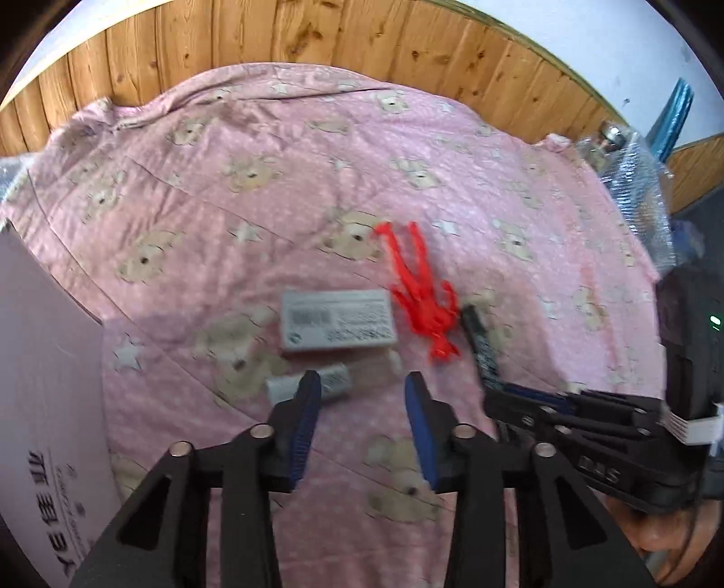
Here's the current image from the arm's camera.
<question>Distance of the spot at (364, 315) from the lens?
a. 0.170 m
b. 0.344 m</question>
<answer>a</answer>
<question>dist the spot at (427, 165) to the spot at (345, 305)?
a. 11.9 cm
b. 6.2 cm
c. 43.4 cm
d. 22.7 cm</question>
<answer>d</answer>
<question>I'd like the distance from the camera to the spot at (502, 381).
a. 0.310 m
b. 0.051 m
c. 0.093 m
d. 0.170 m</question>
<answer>d</answer>
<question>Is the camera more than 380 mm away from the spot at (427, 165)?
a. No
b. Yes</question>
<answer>a</answer>
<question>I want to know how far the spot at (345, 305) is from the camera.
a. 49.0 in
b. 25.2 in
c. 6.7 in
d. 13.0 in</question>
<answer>c</answer>
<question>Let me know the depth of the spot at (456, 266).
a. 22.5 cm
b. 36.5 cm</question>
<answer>a</answer>
